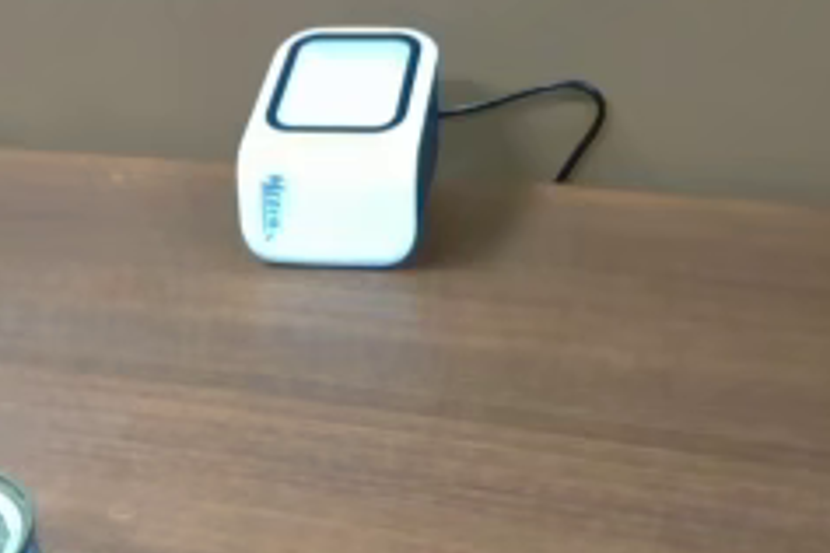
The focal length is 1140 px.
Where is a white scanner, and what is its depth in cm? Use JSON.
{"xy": [337, 148], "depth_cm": 54.7}
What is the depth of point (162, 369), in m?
0.485
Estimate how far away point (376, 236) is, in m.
0.552
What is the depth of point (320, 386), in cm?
46.8
